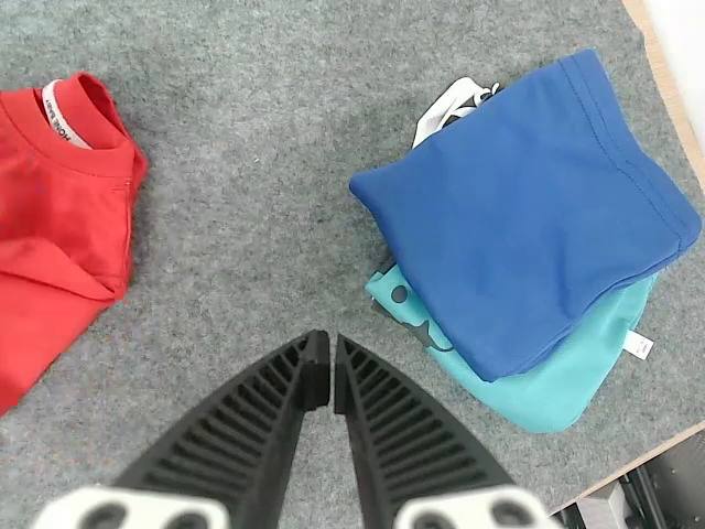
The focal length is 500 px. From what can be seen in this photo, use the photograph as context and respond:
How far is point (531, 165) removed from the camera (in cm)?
29.2

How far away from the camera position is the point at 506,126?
0.295 m

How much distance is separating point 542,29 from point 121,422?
39.1cm

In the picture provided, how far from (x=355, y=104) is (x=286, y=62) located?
0.051m

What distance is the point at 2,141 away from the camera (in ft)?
0.846

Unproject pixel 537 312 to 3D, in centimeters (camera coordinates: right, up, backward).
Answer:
(9.4, -2.6, -27.0)

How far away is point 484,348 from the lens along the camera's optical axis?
0.264m

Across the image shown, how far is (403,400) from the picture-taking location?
10.5cm

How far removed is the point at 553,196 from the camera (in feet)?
0.947

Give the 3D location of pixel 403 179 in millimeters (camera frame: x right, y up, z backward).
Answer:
(23, 49, -285)

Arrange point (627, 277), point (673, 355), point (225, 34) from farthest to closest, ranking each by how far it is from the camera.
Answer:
point (673, 355) > point (225, 34) > point (627, 277)

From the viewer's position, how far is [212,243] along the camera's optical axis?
0.297 meters

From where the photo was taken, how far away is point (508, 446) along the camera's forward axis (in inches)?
12.93

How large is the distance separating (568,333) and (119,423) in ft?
0.820

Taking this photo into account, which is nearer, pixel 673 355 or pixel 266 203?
pixel 266 203

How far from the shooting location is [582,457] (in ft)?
1.119

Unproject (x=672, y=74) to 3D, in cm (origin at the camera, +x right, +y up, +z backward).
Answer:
(25.5, 15.7, -41.1)

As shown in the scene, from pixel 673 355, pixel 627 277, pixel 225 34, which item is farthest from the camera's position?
pixel 673 355

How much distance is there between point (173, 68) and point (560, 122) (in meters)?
0.236

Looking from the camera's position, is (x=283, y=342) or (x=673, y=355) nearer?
(x=283, y=342)

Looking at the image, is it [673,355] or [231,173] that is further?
[673,355]

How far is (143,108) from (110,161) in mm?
53

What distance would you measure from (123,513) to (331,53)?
1.041 ft
